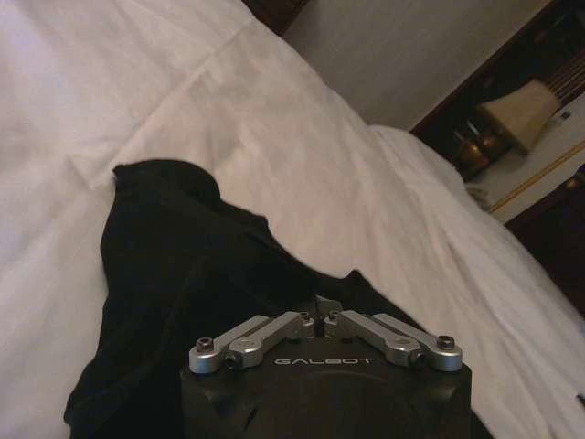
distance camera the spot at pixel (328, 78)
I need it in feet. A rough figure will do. It's roughly 11 feet from the lens.
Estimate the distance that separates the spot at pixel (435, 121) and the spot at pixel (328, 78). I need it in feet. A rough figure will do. ~4 feet
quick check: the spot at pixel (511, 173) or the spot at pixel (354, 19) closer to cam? The spot at pixel (511, 173).
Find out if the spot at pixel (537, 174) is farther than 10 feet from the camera Nope
